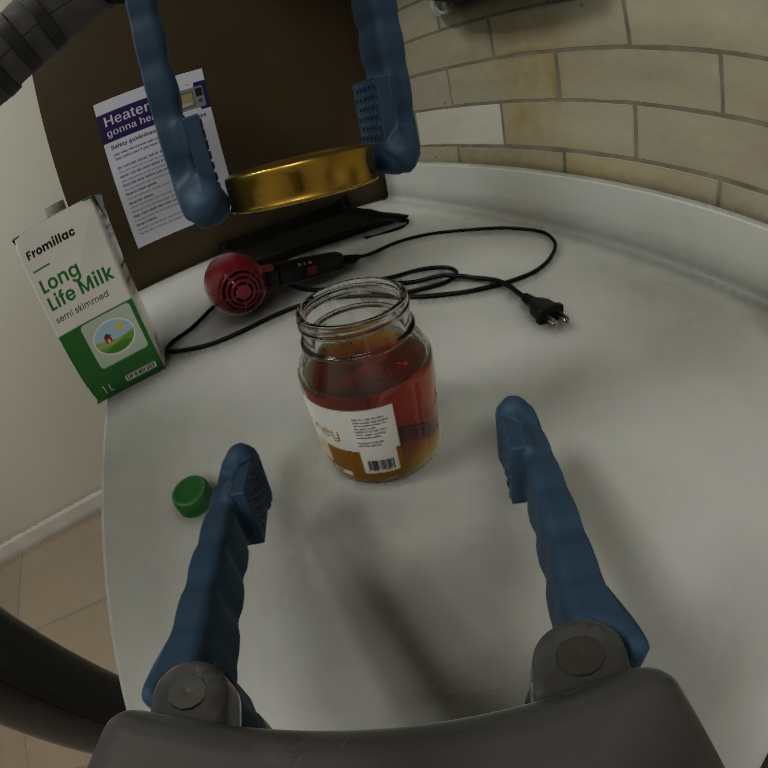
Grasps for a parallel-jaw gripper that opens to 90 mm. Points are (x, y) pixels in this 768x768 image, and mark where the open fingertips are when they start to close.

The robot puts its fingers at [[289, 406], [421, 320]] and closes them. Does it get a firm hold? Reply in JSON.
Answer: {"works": true}

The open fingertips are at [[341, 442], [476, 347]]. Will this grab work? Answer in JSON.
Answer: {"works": false, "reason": "slips"}

